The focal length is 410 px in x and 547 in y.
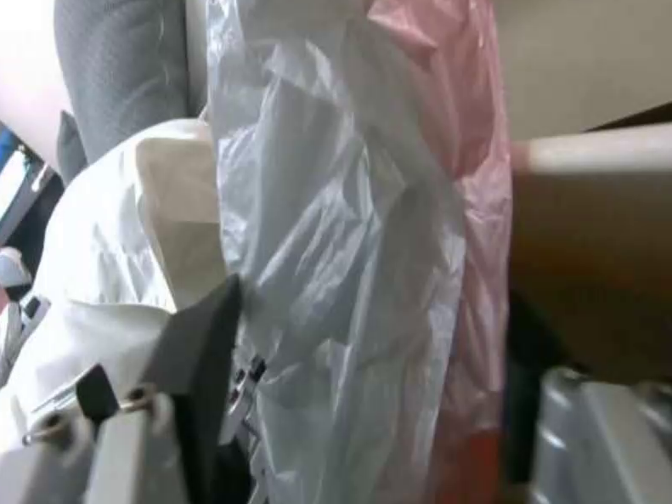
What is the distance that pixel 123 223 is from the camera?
37.4cm

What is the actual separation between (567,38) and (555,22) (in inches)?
0.55

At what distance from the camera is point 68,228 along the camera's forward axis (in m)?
0.428

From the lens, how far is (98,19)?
0.620 metres

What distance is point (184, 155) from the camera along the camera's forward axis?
39.6cm

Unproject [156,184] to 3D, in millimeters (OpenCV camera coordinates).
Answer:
(-164, -46, 366)

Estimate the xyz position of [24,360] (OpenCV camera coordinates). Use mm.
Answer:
(-363, 95, 453)

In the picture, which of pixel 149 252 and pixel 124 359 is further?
pixel 124 359

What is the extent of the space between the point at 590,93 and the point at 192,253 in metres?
0.373

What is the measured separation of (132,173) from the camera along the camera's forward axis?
35.7 centimetres

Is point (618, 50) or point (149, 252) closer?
point (618, 50)

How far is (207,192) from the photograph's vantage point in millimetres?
411

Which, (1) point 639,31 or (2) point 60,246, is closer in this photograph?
(1) point 639,31

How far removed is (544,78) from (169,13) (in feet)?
1.824

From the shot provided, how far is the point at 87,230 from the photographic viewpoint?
39.8cm

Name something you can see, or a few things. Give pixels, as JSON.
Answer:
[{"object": "bag", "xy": [359, 246]}]

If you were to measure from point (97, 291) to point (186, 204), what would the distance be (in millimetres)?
123

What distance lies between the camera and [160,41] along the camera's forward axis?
629mm
